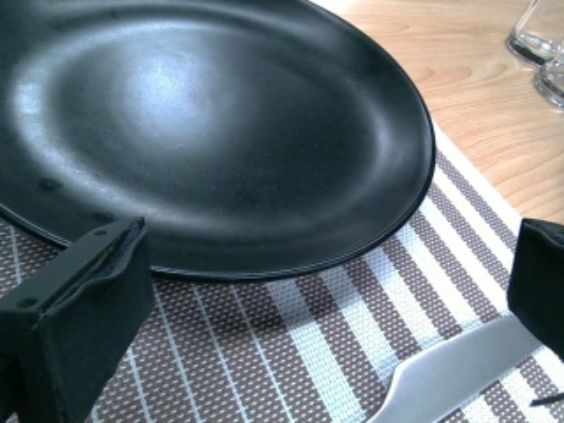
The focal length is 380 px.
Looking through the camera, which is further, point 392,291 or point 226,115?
point 226,115

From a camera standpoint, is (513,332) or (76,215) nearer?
(76,215)

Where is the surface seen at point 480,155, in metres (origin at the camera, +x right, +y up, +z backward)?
(0.123, 0.034, -0.232)

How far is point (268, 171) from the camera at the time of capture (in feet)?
0.56

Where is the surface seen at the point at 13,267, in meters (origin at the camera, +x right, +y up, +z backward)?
(-0.089, -0.018, -0.129)

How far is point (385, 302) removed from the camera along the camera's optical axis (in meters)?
0.15

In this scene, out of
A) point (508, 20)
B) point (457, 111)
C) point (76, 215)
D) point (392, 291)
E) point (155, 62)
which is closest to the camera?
point (76, 215)

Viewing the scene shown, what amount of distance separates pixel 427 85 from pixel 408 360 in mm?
204

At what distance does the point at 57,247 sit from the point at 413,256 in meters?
0.14

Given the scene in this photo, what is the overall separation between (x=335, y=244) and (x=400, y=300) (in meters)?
0.04

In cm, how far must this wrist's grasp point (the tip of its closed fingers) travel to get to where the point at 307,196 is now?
5.5

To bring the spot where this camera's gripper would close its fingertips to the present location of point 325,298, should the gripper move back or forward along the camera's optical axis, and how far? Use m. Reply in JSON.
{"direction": "forward", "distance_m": 0.035}

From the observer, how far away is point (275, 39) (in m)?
0.23

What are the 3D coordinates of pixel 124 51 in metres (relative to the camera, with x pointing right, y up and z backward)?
(-0.081, 0.082, -0.198)

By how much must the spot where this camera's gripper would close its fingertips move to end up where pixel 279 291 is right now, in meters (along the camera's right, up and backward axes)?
(-0.015, -0.023, -0.032)

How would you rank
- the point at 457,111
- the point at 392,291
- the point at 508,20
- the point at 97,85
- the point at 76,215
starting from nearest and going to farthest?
the point at 76,215 < the point at 392,291 < the point at 97,85 < the point at 457,111 < the point at 508,20

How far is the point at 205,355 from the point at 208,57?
0.16 metres

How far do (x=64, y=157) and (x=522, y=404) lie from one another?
0.20 m

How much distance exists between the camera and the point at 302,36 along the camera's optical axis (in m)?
0.24

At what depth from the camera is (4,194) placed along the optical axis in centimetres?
11.5

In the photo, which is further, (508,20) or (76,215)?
(508,20)

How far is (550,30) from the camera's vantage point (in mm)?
318

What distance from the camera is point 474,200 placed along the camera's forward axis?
0.20m

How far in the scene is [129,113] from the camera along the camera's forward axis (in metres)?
0.18

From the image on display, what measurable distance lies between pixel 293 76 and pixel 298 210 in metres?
0.10

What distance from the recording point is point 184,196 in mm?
154

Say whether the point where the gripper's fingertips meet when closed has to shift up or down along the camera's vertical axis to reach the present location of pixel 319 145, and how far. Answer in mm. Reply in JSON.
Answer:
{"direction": "up", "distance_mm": 40}
